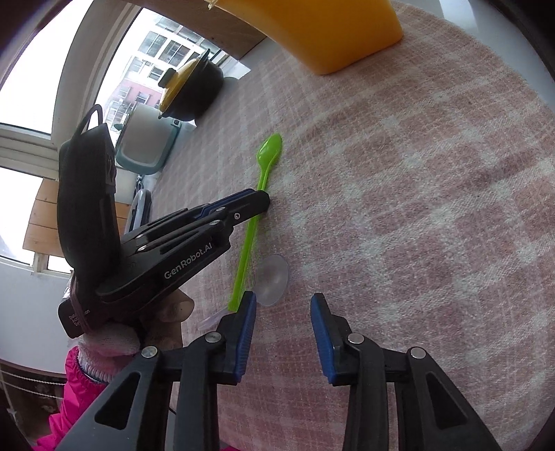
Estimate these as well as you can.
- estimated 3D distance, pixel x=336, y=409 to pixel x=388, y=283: 95 mm
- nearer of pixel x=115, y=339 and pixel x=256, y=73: Pixel x=115, y=339
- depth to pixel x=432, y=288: 92 mm
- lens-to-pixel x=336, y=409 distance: 110 mm
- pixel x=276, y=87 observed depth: 215 mm
